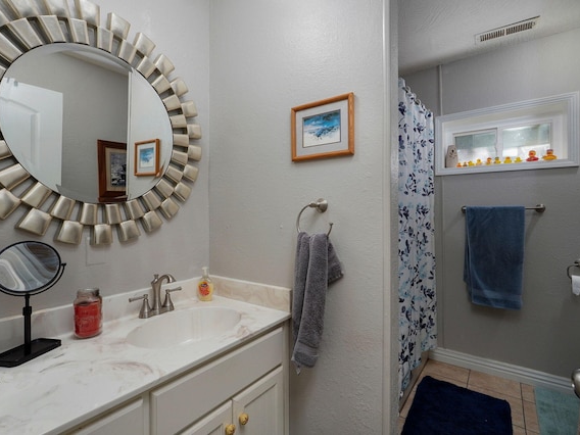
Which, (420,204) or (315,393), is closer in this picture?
(315,393)

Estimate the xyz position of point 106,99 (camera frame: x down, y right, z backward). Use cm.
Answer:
(-51, -79, -124)

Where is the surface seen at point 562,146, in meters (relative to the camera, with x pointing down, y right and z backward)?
(-0.52, 2.00, -2.10)

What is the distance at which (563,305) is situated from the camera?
6.44ft

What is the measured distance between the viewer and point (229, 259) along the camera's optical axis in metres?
1.56

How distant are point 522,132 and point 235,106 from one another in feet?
7.53

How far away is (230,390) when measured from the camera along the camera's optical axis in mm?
1022

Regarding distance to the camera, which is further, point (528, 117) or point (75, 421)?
point (528, 117)

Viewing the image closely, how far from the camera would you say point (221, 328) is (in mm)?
1344

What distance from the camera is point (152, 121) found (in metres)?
1.37

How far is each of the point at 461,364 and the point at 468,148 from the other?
181 centimetres

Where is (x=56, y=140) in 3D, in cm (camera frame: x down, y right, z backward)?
(-29, -89, -110)

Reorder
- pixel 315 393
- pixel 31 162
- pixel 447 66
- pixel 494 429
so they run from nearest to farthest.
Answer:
1. pixel 31 162
2. pixel 315 393
3. pixel 494 429
4. pixel 447 66

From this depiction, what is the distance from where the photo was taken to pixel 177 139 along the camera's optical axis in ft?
4.73

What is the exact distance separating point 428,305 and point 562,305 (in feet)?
2.79

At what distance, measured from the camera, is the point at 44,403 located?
0.68 meters

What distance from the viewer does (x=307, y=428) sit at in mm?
1309

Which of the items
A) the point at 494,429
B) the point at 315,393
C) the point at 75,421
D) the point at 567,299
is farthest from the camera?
the point at 567,299

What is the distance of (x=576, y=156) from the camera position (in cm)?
190

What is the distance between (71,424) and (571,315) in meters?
2.74

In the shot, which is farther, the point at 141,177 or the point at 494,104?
the point at 494,104

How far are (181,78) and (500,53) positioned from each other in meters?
2.32

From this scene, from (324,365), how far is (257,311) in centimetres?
37
